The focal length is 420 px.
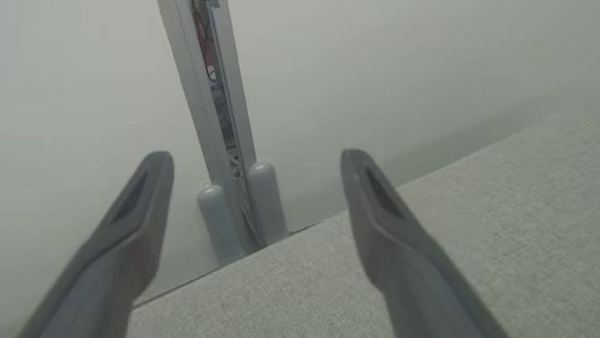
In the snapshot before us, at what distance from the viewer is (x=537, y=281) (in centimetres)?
28.5

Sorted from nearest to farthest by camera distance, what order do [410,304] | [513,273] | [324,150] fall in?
[410,304]
[513,273]
[324,150]

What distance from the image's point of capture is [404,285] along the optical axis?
0.08m

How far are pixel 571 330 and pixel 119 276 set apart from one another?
26.3cm

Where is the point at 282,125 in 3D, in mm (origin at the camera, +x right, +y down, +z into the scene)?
(-23, -55, 556)

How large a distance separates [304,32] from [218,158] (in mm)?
190

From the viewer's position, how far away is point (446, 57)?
60.3 cm

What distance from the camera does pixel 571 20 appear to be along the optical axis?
0.67m

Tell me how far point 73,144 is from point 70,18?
13.7cm

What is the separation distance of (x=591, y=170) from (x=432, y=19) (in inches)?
11.06

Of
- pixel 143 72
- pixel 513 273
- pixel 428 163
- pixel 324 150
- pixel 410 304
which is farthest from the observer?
pixel 428 163

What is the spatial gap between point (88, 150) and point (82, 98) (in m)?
0.06

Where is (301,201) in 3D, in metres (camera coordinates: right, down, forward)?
(0.001, 0.048, 0.651)

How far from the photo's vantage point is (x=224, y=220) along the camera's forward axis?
0.58 m

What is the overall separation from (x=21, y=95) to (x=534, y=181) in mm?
458

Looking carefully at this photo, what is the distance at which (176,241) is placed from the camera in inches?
22.78

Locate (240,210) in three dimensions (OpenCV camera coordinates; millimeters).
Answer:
(-84, 57, 603)

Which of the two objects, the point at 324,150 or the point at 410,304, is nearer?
the point at 410,304

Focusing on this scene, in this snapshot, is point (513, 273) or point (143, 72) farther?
point (143, 72)

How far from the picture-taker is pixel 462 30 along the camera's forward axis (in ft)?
1.93

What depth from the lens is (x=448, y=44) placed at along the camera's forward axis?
1.933ft

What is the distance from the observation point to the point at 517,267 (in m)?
0.29

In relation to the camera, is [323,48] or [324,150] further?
[324,150]
